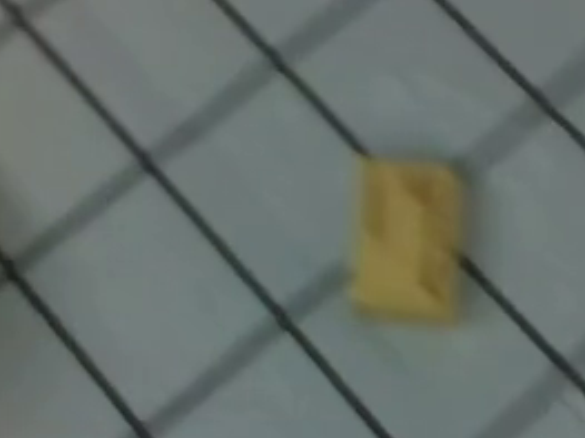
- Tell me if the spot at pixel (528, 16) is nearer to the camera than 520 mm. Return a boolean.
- True
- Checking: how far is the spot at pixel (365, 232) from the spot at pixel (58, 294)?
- 73 mm.
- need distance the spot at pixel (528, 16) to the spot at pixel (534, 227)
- 55 mm.
